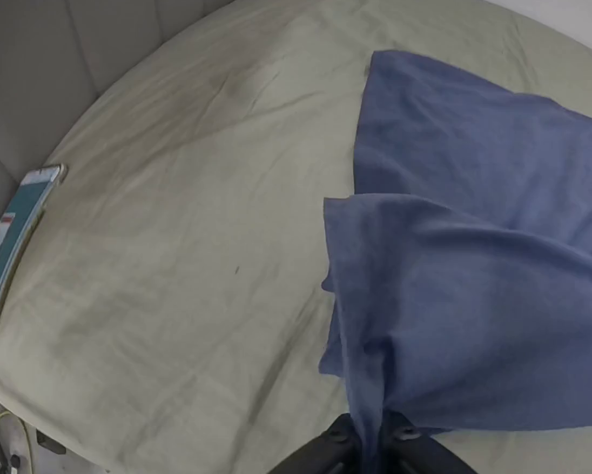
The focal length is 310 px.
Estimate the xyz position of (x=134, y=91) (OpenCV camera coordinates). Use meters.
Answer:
(-0.200, -0.178, 0.323)

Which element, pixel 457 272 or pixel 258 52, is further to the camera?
pixel 258 52

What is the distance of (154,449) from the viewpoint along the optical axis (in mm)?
121

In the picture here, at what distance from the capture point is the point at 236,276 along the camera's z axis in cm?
17.0

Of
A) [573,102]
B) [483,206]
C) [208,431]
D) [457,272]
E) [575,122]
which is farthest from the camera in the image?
[573,102]

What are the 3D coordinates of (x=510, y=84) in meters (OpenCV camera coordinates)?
(0.258, -0.214, 0.304)

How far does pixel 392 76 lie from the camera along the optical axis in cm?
28.7

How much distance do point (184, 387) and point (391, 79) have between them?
31.5cm

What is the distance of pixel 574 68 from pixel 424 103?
0.524m

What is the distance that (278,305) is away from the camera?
15.8 centimetres

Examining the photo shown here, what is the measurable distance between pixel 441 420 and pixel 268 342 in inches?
3.60

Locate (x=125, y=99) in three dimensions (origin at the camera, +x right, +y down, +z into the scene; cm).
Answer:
(-20.5, -16.4, 31.3)

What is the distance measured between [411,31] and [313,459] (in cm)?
52.3

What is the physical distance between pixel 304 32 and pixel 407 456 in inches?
18.43

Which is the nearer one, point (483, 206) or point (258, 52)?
point (483, 206)

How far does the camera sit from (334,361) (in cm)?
13.8

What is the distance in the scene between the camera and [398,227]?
16.6cm

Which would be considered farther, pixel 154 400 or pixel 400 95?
pixel 400 95

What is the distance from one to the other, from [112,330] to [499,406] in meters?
0.213

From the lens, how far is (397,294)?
0.455 ft

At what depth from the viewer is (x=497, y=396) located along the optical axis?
0.109 metres

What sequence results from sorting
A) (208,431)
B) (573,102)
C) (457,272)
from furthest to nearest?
(573,102)
(457,272)
(208,431)

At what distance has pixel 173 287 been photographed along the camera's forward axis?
6.67 inches
